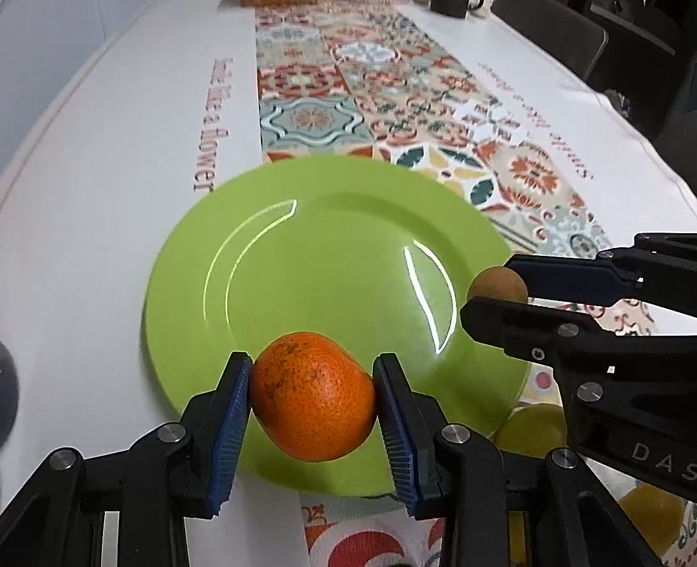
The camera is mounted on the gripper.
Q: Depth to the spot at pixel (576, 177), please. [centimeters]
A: That's 32.5 cm.
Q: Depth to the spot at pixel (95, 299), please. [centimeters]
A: That's 19.9 cm.
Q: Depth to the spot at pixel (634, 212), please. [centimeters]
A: That's 31.1 cm.
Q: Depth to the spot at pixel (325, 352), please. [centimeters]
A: That's 10.0 cm.
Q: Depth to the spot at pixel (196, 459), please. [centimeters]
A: That's 6.8 cm.
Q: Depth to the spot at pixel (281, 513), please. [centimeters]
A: That's 14.8 cm.
